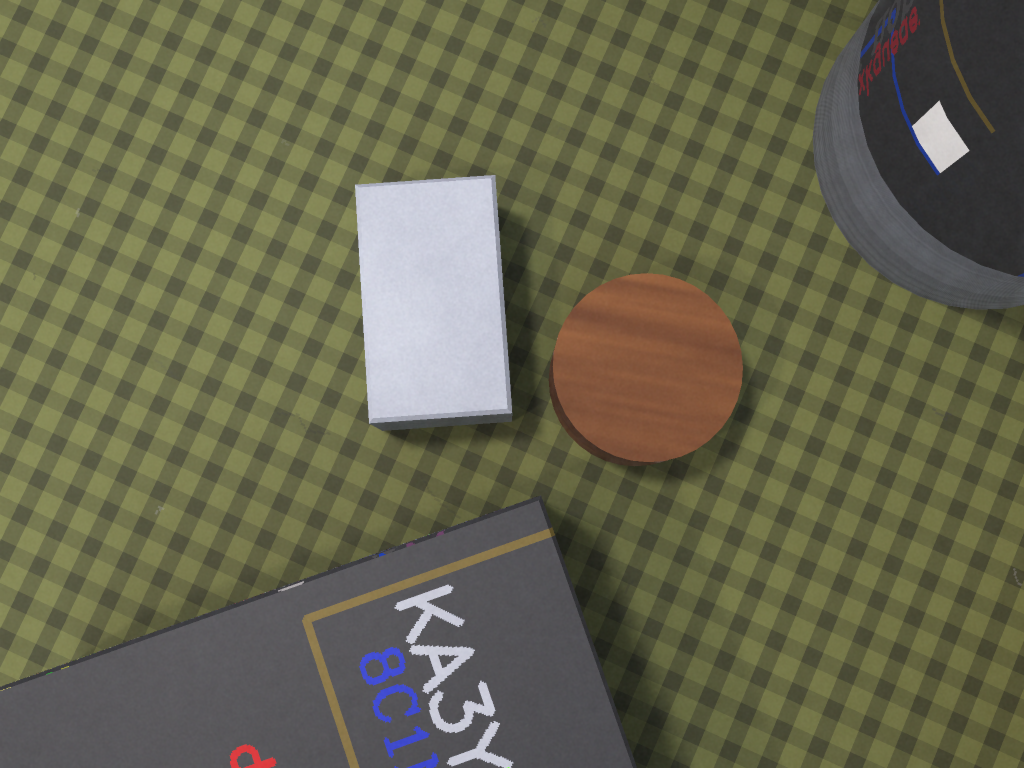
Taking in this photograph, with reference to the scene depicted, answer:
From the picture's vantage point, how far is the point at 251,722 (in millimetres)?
230

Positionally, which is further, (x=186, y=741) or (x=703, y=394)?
(x=703, y=394)

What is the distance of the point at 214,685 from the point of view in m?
0.230

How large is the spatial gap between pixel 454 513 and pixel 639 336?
0.068 meters

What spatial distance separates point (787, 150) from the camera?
1.003 feet

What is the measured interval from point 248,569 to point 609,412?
0.333ft

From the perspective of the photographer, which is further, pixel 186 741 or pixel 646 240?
pixel 646 240

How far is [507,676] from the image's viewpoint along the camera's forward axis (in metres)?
0.230

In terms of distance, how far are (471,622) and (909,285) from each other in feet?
0.485

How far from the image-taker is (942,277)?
0.281m

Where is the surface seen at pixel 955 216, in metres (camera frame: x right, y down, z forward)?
(0.095, -0.036, 0.247)

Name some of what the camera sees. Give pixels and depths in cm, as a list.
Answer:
- block [433, 303]: 27.1 cm

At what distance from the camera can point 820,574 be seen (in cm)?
29.4

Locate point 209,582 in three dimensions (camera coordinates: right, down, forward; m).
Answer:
(-0.077, 0.050, 0.294)

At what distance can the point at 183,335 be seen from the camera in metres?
0.300

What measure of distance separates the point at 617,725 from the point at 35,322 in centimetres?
18.2

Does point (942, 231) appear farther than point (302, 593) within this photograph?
Yes

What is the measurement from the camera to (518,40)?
1.013ft
